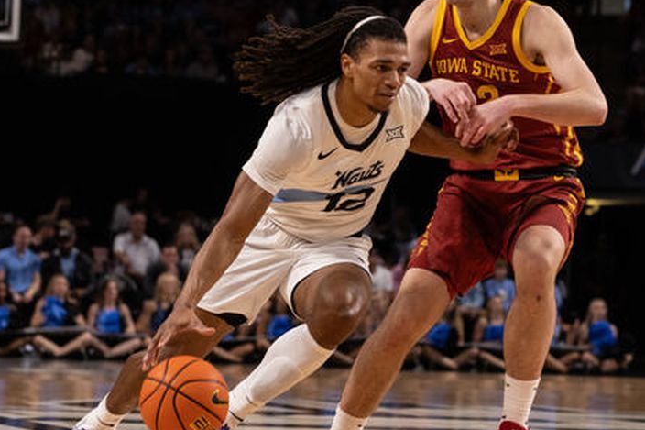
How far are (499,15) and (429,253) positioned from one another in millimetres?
966

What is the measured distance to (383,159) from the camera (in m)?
6.12

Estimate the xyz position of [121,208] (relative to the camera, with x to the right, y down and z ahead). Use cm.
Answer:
(-253, -8, 2131)

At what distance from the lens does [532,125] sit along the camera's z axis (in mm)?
6576

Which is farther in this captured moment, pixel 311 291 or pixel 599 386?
pixel 599 386

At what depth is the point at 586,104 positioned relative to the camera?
243 inches

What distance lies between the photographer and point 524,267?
625 centimetres

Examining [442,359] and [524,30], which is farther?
[442,359]

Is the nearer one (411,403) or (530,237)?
(530,237)

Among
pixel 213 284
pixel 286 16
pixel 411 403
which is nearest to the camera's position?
pixel 213 284

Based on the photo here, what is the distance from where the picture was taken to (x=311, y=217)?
6.22 metres

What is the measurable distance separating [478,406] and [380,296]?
6.50 m

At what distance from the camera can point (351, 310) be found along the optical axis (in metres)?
5.99

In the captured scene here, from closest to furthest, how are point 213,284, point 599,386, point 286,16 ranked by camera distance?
point 213,284, point 599,386, point 286,16

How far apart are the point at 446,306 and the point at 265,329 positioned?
1151cm

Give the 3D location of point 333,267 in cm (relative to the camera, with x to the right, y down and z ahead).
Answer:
(4, 19, 613)

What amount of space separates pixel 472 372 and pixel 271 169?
12.7 metres

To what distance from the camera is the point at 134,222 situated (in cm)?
1843

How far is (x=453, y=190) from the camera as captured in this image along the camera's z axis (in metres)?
6.63

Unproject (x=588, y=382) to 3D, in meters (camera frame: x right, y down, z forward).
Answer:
(2.64, 1.67, 16.65)

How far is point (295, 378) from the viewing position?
6273 millimetres

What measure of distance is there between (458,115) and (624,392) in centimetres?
917

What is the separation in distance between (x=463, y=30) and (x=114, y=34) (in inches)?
660
